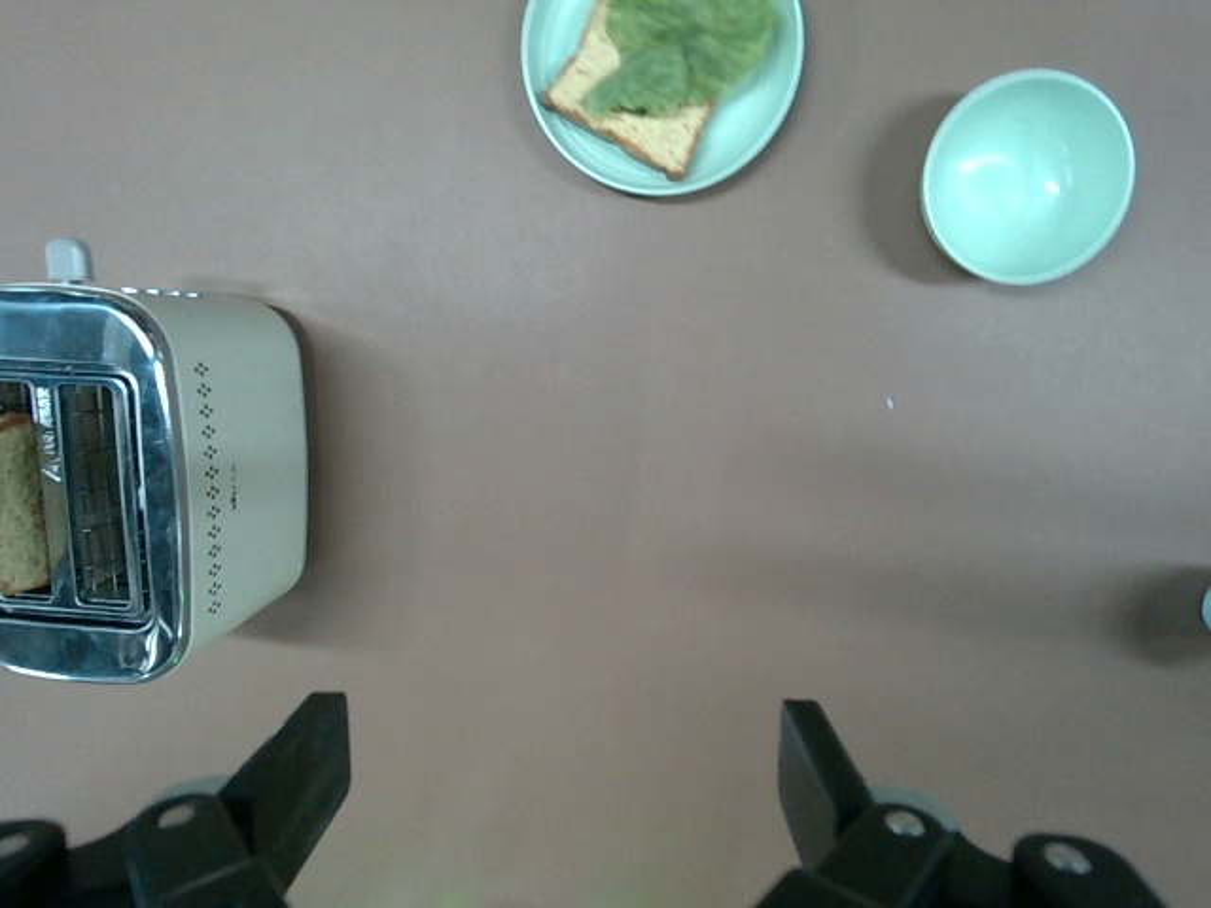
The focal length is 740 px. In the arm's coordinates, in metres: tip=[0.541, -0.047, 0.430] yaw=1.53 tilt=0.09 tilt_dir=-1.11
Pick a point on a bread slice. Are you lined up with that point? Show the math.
Bread slice: at (23, 521)
Where the gripper would land: (642, 467)
Gap right in the picture: about -0.367 m
Gap up in the picture: about -0.003 m
Picture right, in the arm's axes = (cos(yaw), sin(yaw)) = (cos(1.53), sin(1.53)) = (0.041, 0.999)
Picture up, in the arm's axes = (-sin(yaw), cos(yaw)) = (-0.999, 0.041)
Move = gap right * picture right + gap up * picture up = -0.367 * (0.041, 0.999) + (-0.003) * (-0.999, 0.041) = (-0.012, -0.367) m
New position = tip + move = (0.541, -0.047) + (-0.012, -0.367) = (0.529, -0.414) m
Distance to move = sqrt((-0.012)^2 + (-0.367)^2) = 0.367 m
Lined up (within 0.02 m)? 0.367 >= 0.02, so no
